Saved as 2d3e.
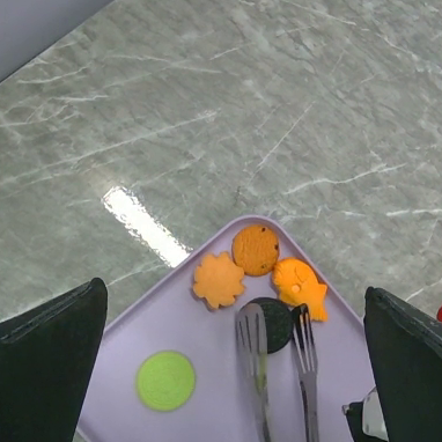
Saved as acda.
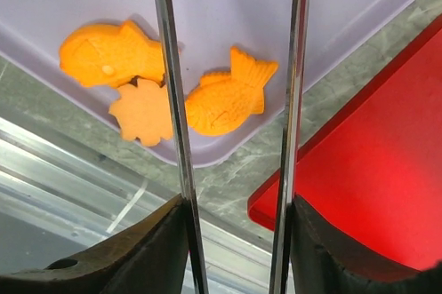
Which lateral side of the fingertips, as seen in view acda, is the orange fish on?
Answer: left
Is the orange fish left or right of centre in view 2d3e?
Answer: right
